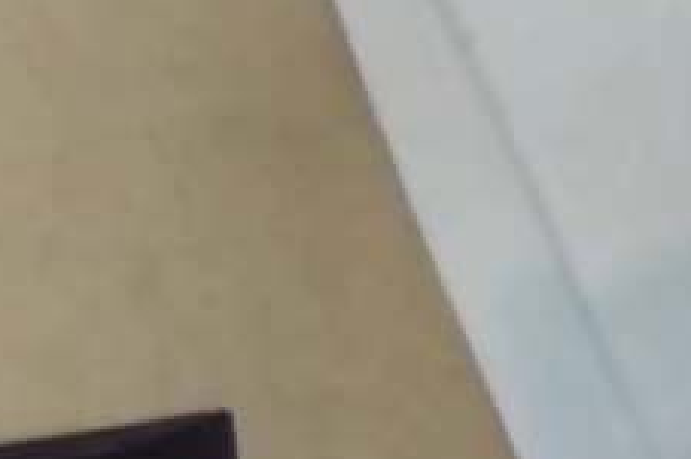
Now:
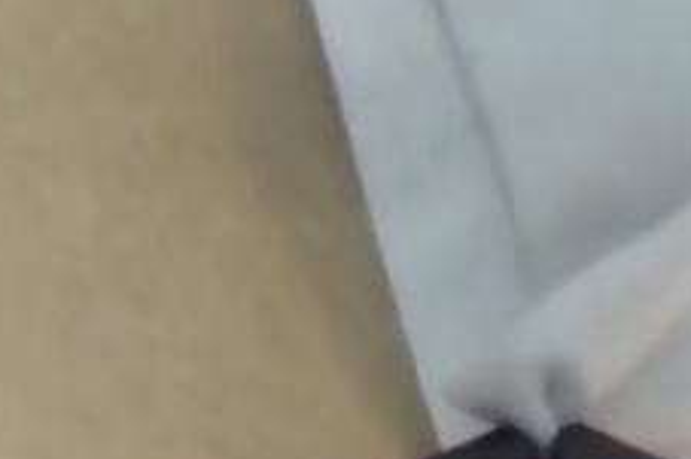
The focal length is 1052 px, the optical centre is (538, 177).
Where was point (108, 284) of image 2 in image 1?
[176, 252]
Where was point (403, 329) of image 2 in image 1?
[432, 282]
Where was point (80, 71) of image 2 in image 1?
[146, 71]
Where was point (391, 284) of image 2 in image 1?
[418, 241]
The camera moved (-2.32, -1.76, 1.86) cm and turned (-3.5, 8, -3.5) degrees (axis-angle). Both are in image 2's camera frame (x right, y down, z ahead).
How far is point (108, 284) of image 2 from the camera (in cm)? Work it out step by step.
In image 1: (176, 252)
Lens distortion: too large to triangulate
Depth by eye ≈ 14.5 cm
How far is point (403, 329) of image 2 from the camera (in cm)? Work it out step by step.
In image 1: (432, 282)
Lens distortion: small
With the camera's turn undone = (432, 282) rotated by (3.5, -8, 3.5) degrees = (277, 208)
Parallax in x = 277 - 403 = -126 px
Pixels from centre = 277 - 538 = -261 px
Depth = (focal length · move right - pixels from centre · move ahead) / parallax = (1052 · (-2.32) - (-261) · 1.86) / (-126) = (-2440.64 - (-485.46)) / (-126) = -1955.18 / (-126) = 15.5 cm
